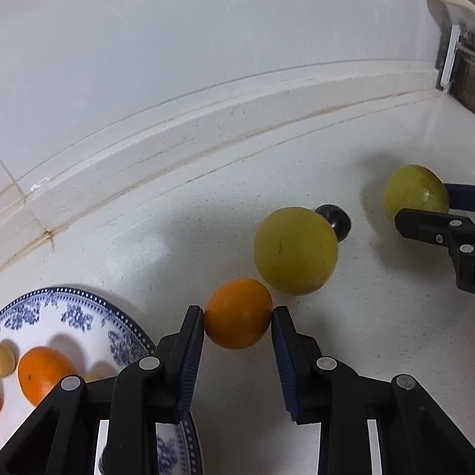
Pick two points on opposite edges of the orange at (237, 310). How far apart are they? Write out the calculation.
True size: about 3.3 cm
Edge pixels: (229, 348), (245, 277)
Size in the image = sqrt((245 - 229)^2 + (348 - 277)^2) = 73 px
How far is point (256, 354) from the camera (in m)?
0.142
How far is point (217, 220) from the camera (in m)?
0.203
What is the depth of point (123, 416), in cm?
5.2
